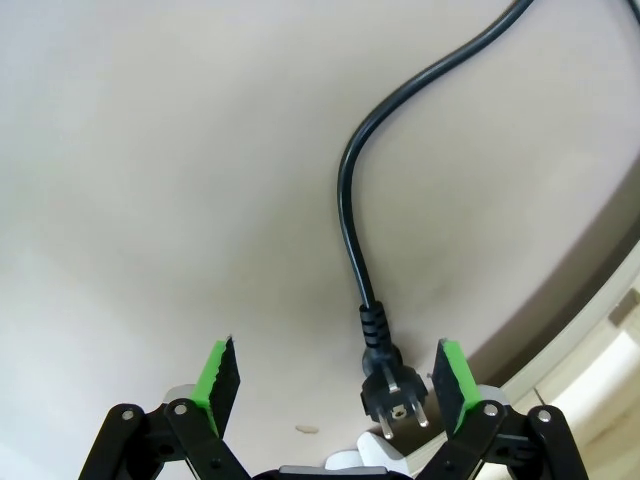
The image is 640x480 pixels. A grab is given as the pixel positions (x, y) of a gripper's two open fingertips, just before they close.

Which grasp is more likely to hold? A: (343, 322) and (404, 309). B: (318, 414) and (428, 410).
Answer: A

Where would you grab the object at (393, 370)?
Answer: [[326, 376], [449, 380]]

